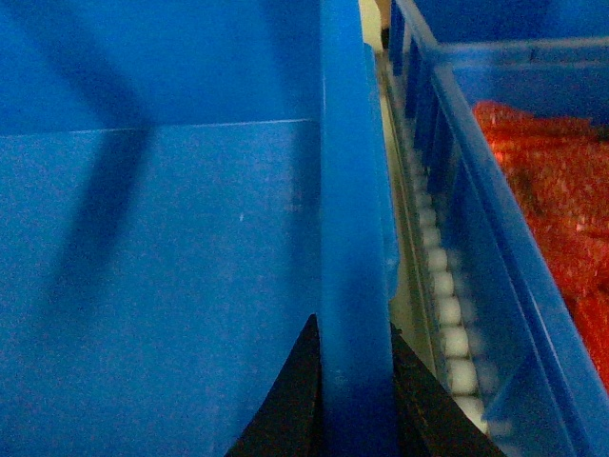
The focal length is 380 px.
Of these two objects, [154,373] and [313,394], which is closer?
[313,394]

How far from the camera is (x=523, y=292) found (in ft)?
0.657

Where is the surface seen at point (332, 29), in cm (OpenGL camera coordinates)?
(0.7, 7.8, -14.2)

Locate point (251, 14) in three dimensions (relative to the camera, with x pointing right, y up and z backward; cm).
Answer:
(-4.1, 15.0, -25.6)

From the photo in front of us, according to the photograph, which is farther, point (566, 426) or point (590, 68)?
point (590, 68)

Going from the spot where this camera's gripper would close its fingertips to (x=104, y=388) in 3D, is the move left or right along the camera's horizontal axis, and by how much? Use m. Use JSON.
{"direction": "left", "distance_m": 0.139}

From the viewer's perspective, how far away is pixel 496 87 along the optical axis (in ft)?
1.363

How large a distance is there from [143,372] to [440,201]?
1.014 ft

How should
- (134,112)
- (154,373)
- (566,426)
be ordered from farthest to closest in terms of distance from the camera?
1. (134,112)
2. (154,373)
3. (566,426)

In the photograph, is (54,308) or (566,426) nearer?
(566,426)

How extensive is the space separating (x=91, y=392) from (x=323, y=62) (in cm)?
23.5

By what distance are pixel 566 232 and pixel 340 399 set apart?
332 mm

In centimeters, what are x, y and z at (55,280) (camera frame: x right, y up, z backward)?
(-18.8, -3.3, -27.7)

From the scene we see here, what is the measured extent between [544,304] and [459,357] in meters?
0.203

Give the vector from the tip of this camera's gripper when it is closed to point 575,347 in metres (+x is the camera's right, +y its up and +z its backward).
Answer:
(0.111, -0.028, -0.071)

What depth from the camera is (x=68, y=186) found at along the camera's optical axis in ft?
1.052

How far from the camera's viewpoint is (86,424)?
0.225 m

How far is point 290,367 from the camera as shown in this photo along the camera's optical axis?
0.080 meters

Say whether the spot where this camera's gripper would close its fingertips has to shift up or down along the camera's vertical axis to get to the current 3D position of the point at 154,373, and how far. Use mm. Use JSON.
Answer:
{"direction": "down", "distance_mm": 63}

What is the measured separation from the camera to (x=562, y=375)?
167 mm

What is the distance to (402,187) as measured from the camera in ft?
1.374

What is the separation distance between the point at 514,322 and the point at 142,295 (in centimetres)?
23.7

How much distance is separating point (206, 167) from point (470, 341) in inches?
11.53

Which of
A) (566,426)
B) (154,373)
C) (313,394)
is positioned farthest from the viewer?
(154,373)

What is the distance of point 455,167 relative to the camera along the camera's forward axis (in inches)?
14.14

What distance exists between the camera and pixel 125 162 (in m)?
0.317

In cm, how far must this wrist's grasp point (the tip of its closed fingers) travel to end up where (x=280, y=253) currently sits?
18.0
